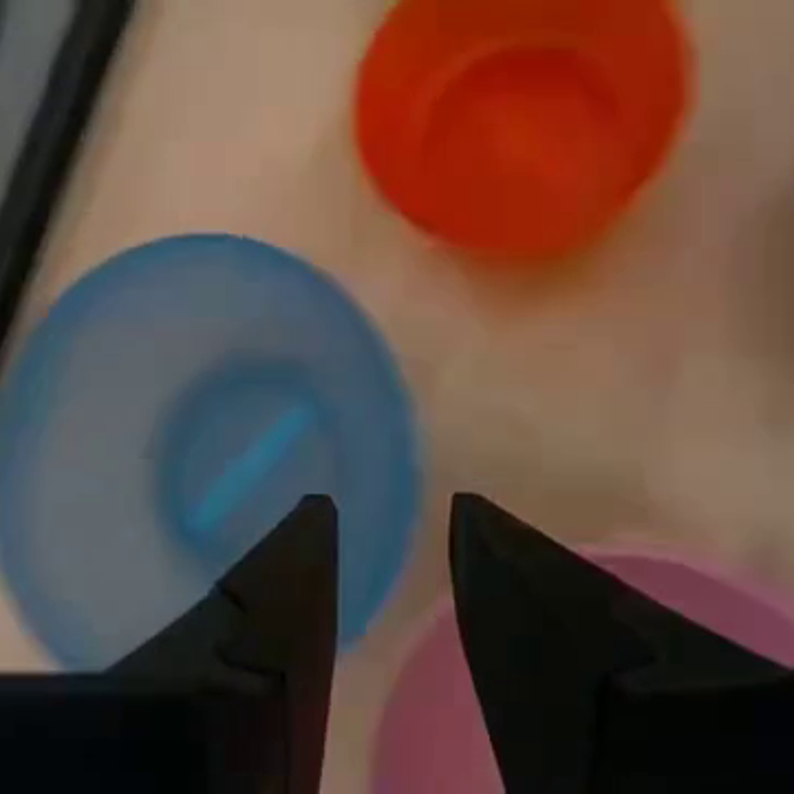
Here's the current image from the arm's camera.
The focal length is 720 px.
What would it take, sideways and vertically, for the arm to point at the pink bowl located at <435, 733> (meters)? -> right by 0.021 m, then down by 0.118 m
What's the left-right separation from the fingertips to the light blue bowl located at <197, 442> (meters)? -> left by 0.074 m
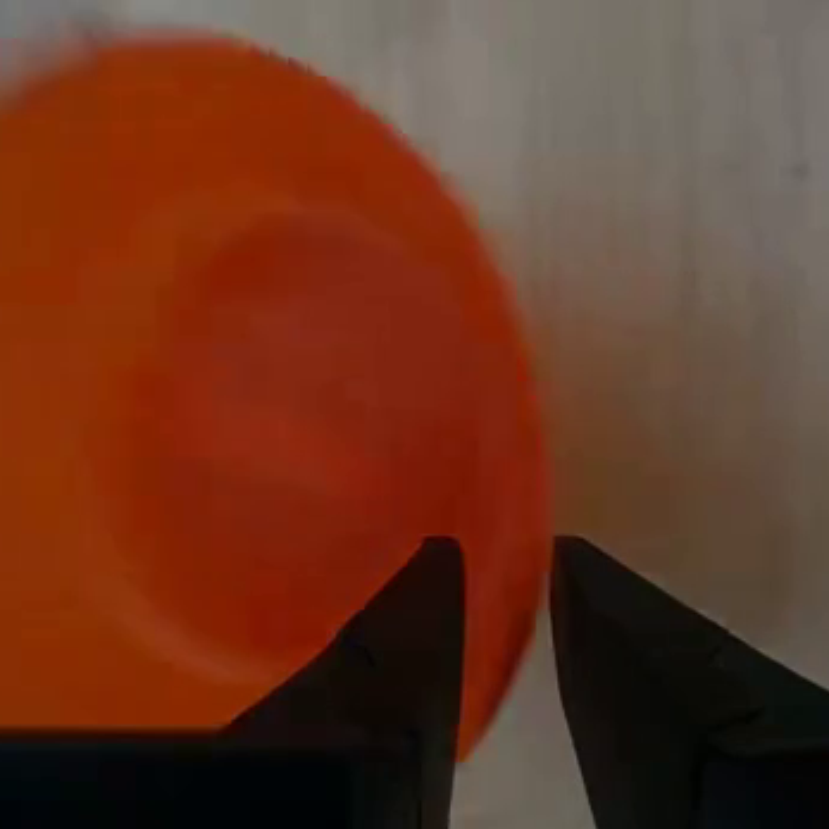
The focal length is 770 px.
What would it take, sideways and vertically, for the arm to point at the orange bowl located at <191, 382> (meters)? -> left by 0.060 m, then up by 0.014 m
